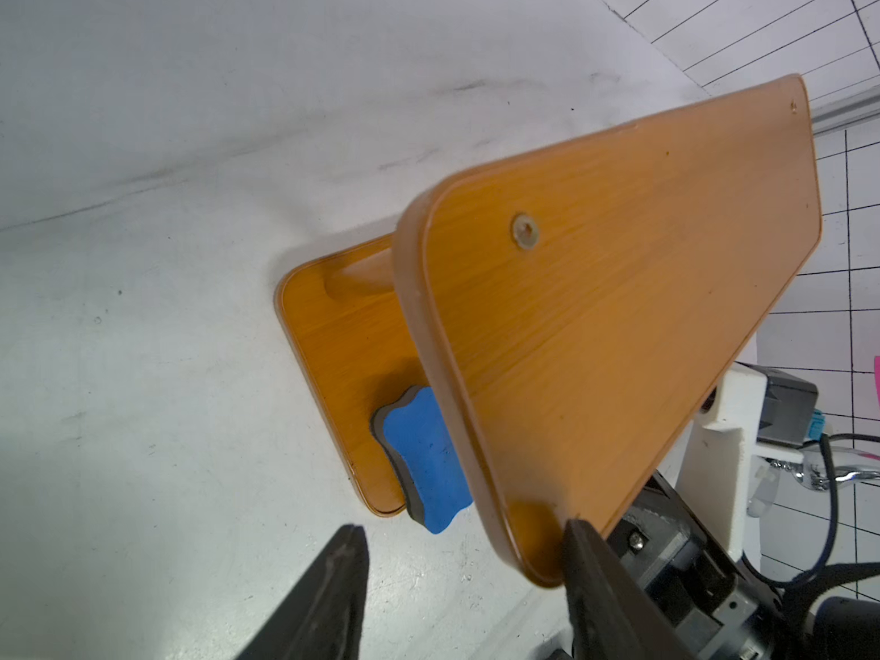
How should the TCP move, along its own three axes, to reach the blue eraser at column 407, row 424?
Left 2.4 cm, then down 4.6 cm, then forward 9.2 cm.
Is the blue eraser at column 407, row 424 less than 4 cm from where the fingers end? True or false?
False.
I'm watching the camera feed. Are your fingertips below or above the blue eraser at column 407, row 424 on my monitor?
Below.
